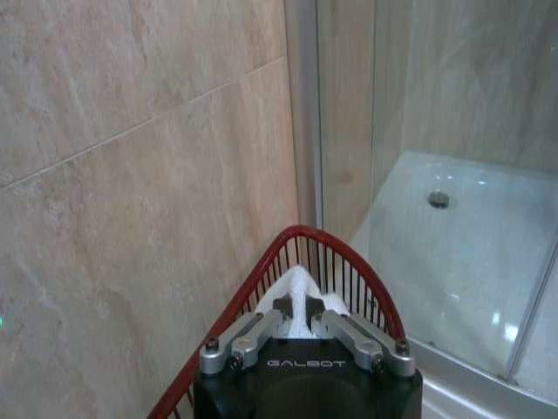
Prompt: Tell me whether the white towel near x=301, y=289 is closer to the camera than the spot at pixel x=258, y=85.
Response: Yes

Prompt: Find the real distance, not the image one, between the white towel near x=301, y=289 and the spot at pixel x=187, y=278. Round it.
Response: 22 centimeters

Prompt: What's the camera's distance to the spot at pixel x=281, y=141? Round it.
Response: 47 centimeters

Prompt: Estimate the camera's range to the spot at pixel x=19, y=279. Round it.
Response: 23 centimeters

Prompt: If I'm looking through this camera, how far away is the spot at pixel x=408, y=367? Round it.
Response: 12 centimeters

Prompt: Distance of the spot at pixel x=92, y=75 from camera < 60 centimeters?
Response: Yes

